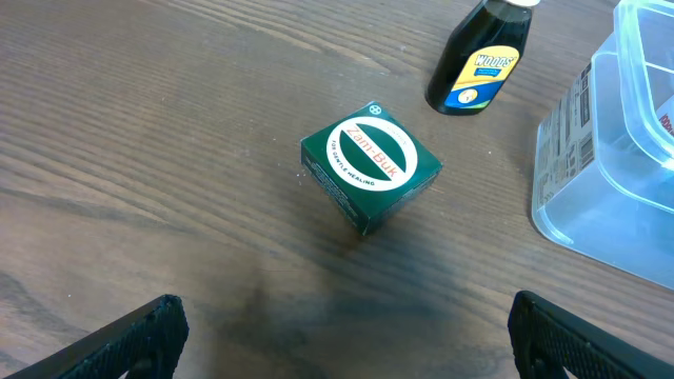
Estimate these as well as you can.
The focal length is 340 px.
Please give the three-axis offset from the jaws to the small dark bottle. Say it as you would aloud. Answer: ninety-six millimetres to the right, fifty-two millimetres up and one hundred seventy millimetres forward
Find the left/right offset of the green Zam-Buk box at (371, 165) relative to the tips of the gripper. Say it as you would aloud. Answer: nineteen millimetres to the right
How far away along the pointing direction is the green Zam-Buk box from the gripper fingertips? Say it as you would aloud. Answer: one hundred nineteen millimetres
